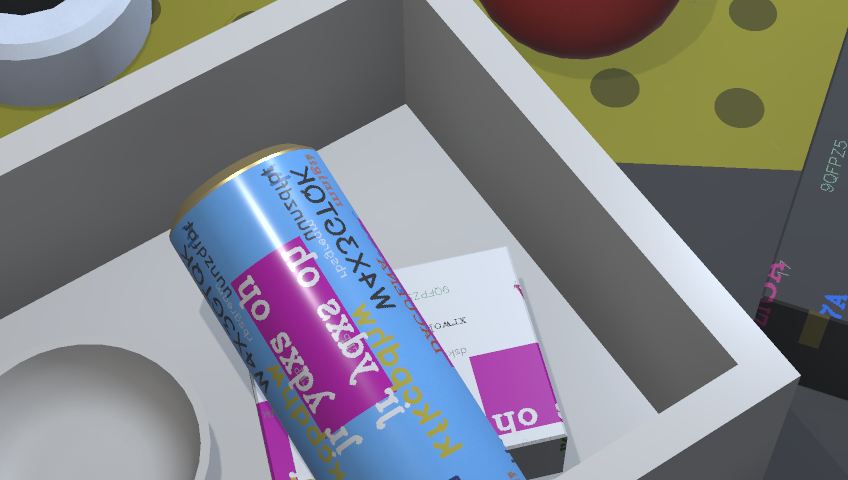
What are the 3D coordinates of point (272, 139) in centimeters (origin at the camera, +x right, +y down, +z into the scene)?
(-5.2, -3.5, 60.6)

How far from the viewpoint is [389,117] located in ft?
2.084

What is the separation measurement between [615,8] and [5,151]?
0.211 meters

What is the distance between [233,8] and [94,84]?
0.208ft

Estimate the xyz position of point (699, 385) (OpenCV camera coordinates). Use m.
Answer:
(0.083, 0.044, 0.531)

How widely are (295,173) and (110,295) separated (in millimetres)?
106

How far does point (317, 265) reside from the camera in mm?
514

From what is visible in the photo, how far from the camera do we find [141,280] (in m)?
0.599

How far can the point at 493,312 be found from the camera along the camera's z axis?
56.0 cm

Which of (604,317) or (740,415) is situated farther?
(604,317)

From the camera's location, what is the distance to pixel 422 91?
617mm

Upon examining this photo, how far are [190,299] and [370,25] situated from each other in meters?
0.111

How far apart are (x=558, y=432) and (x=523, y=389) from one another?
18 mm

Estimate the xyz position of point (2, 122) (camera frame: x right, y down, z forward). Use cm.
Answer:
(-15.3, -4.3, 64.0)

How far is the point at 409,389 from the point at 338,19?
5.40 inches

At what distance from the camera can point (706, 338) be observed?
509 millimetres

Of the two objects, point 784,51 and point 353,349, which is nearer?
point 353,349

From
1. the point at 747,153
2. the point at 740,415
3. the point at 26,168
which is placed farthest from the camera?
the point at 747,153

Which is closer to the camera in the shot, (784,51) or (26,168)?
(26,168)

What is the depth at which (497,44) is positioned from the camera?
1.842 feet

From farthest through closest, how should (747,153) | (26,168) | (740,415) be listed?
(747,153) → (26,168) → (740,415)

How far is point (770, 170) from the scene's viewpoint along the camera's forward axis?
0.625 metres

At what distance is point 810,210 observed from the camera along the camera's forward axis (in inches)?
22.10
